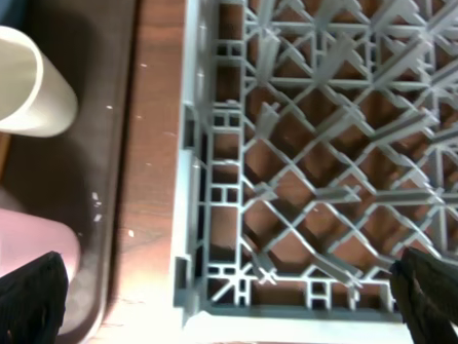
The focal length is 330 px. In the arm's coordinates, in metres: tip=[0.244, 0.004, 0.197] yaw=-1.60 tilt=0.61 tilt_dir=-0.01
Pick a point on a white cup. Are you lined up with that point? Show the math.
White cup: pixel (0, 82)
Going straight down, the gripper lands at: (228, 239)
Gap right in the picture ~ -0.189 m
Gap up in the picture ~ 0.128 m
Picture right, in the arm's axes = (cos(yaw), sin(yaw)) = (cos(-1.60), sin(-1.60)) = (-0.029, -1.000)
Picture up, in the arm's axes = (-sin(yaw), cos(yaw)) = (1.000, -0.029)
Move = gap right * picture right + gap up * picture up = -0.189 * (-0.029, -1.000) + 0.128 * (1.000, -0.029) = (0.133, 0.185) m
New position = tip + move = (0.244, 0.004) + (0.133, 0.185) = (0.377, 0.189) m
Distance to move = sqrt(0.133**2 + 0.185**2) = 0.228 m
Lined up (within 0.02 m)? 0.228 >= 0.02, so no
